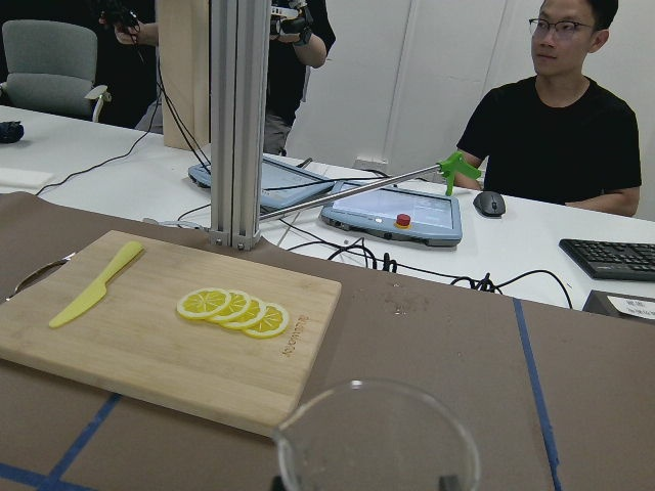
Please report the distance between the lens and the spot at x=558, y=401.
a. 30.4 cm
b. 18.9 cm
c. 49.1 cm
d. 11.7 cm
c
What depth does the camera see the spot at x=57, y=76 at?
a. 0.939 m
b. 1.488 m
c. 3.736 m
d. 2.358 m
d
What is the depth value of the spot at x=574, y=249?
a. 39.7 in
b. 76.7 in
a
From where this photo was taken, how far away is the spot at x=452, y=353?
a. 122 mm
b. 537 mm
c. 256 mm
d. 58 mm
b
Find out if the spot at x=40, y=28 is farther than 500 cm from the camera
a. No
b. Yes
a
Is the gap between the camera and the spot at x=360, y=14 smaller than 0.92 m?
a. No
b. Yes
a
